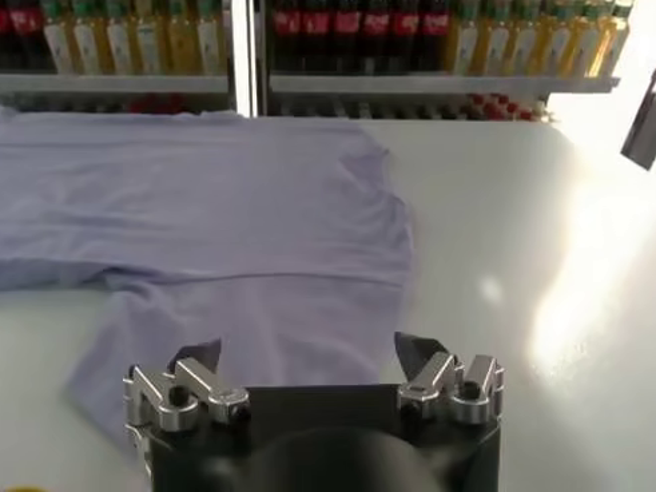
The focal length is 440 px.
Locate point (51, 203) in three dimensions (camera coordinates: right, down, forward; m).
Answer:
(-0.265, -0.040, 0.405)

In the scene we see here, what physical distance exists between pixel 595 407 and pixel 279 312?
7.68 inches

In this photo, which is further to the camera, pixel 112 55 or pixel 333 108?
pixel 333 108

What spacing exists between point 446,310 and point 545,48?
107.2 centimetres

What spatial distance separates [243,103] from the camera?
1.022 metres

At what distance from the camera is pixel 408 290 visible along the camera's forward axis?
0.332m

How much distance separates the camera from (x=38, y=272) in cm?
31.1

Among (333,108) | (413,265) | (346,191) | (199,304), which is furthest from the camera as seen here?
(333,108)

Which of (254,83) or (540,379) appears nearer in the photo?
(540,379)

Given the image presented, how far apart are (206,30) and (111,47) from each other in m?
0.241

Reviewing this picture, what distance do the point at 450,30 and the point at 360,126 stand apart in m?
0.662

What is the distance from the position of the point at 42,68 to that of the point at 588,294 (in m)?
1.263

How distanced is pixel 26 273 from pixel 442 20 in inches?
42.12

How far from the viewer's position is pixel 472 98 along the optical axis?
1379mm

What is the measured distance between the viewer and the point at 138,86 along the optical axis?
107.7 centimetres

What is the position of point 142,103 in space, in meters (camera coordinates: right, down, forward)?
(-0.543, -0.415, 1.261)

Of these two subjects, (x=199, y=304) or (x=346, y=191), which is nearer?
(x=199, y=304)

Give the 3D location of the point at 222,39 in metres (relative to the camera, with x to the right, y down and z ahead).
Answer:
(-0.257, -0.501, 1.063)

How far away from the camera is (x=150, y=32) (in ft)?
3.407

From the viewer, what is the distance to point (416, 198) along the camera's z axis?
0.454m

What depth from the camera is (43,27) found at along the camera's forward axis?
3.342 ft

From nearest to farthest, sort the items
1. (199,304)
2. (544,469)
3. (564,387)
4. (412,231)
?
(544,469), (564,387), (199,304), (412,231)

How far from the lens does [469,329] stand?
0.994ft
